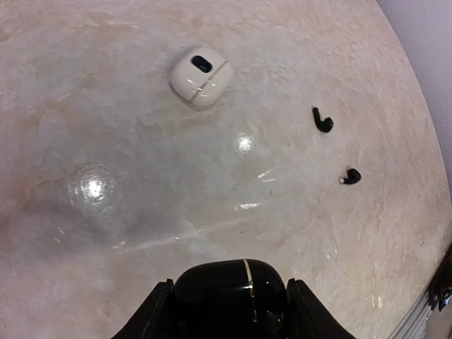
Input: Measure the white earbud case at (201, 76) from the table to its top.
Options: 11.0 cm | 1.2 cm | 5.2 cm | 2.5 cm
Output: 2.5 cm
